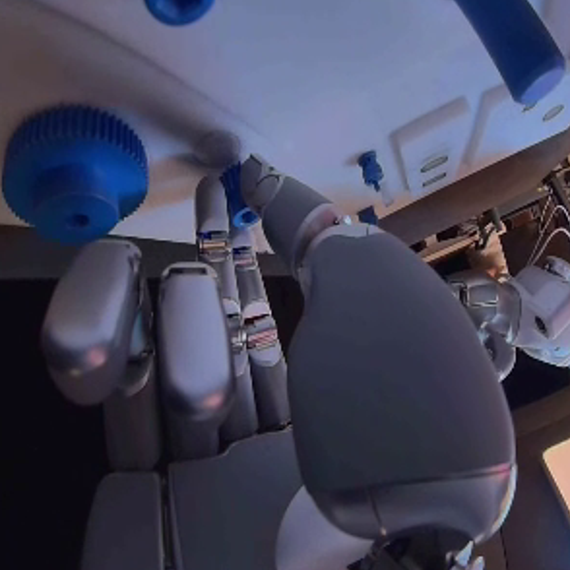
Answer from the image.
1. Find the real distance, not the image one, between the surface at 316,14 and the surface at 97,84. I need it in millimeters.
Somewhere around 72mm.
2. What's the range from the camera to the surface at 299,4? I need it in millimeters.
Depth: 61mm.
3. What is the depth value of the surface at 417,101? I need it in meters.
Looks like 0.117m.
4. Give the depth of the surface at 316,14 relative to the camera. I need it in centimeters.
6.5cm, roughly.
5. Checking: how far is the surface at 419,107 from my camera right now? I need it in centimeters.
Its depth is about 12.3cm.
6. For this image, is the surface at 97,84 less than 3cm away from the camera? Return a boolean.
False
